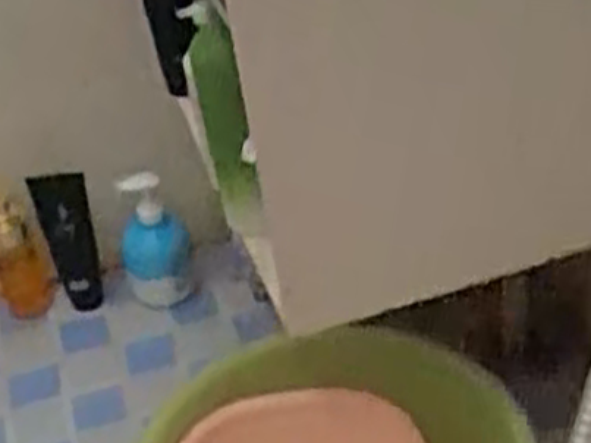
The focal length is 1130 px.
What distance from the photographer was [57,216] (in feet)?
5.330

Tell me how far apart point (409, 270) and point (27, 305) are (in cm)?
71.8

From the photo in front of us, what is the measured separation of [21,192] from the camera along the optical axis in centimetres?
161.7

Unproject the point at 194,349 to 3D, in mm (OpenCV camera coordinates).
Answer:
(-133, 170, 1501)

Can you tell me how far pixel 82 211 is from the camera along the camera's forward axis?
1.609 m

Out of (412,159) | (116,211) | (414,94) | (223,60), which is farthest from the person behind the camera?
(116,211)

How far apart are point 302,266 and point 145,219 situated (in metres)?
0.412

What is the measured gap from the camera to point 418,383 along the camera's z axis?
1.328m

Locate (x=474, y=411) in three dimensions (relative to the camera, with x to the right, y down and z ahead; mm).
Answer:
(212, 225, 1323)

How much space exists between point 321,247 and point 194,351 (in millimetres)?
366

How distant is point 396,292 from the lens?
114.3 centimetres

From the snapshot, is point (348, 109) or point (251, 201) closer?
point (348, 109)

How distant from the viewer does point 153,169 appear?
153.2 cm

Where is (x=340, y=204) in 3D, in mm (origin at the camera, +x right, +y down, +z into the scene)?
(45, -17, 1118)

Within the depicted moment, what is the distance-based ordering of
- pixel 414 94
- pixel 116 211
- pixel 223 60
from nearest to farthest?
1. pixel 414 94
2. pixel 223 60
3. pixel 116 211

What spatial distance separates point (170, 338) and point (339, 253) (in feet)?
1.470

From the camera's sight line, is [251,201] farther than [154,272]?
No

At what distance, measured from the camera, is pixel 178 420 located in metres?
1.425

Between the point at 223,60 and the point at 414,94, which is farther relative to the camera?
the point at 223,60

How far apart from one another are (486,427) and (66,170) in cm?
69.1

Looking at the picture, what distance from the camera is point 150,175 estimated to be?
1548 mm

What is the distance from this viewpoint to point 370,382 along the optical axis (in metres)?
1.377

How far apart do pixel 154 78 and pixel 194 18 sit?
0.286 m
